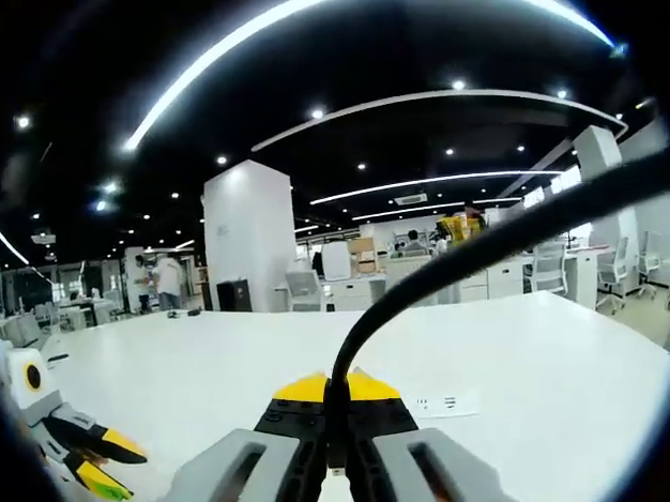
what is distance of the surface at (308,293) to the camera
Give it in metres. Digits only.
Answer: 2.483
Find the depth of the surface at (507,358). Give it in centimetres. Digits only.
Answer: 29.3
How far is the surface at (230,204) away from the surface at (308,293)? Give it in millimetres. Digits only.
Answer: 1638
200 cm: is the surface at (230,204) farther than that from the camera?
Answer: yep
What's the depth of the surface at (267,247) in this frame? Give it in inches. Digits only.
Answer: 115.9
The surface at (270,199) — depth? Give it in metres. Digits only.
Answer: 3.128
